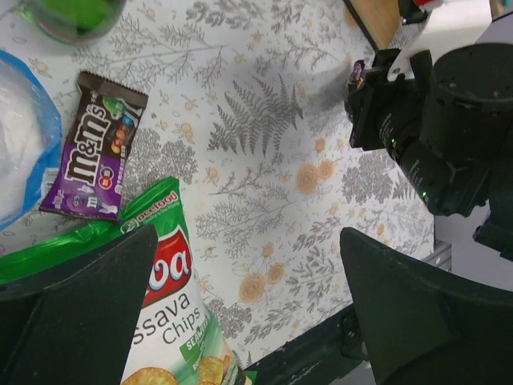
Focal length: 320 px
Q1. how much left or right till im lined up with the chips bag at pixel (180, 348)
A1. left by 6 cm

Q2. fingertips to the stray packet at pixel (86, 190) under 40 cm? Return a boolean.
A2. true

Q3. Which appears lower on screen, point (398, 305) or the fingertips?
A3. point (398, 305)

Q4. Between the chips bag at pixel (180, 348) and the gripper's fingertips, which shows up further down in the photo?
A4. the chips bag at pixel (180, 348)

